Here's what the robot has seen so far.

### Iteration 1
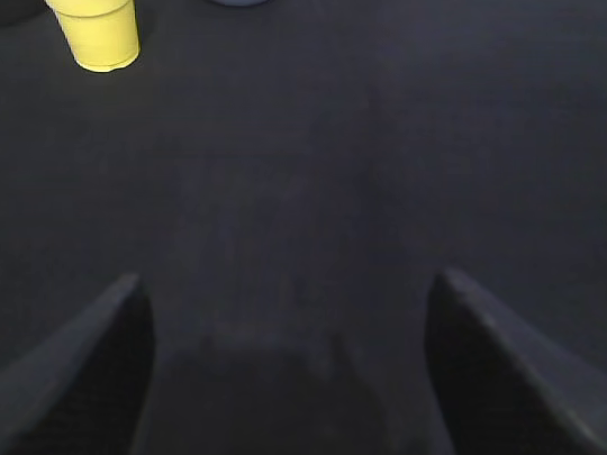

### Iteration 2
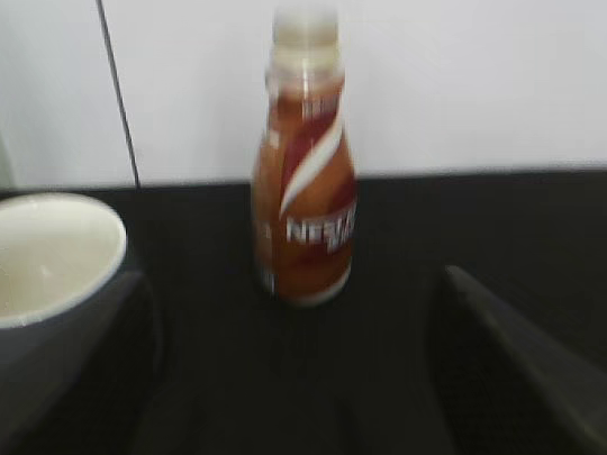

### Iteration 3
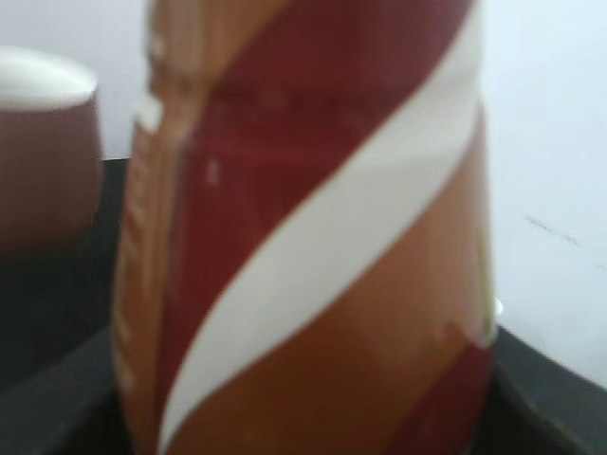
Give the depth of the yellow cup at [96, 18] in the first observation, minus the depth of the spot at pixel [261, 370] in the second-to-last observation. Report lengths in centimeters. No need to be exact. 8 cm
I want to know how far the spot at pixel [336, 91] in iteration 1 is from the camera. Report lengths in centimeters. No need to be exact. roughly 38 cm
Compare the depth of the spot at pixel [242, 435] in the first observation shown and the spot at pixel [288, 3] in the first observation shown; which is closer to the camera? the spot at pixel [242, 435] in the first observation shown
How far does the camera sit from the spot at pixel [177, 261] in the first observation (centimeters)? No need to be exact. roughly 30 cm
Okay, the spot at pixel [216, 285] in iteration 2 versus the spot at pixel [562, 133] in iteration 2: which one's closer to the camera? the spot at pixel [216, 285] in iteration 2
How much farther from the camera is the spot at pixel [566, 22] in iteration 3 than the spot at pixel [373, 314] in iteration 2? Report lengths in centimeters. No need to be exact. 11 cm
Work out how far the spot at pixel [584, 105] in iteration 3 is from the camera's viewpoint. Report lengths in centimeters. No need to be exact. roughly 42 cm
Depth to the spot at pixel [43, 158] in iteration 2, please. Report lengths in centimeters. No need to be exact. roughly 42 cm
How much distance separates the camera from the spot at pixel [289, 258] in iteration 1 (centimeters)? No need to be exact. roughly 30 cm
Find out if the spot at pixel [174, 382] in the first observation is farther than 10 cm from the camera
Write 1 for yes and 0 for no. 1
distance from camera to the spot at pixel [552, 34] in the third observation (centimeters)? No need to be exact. roughly 41 cm
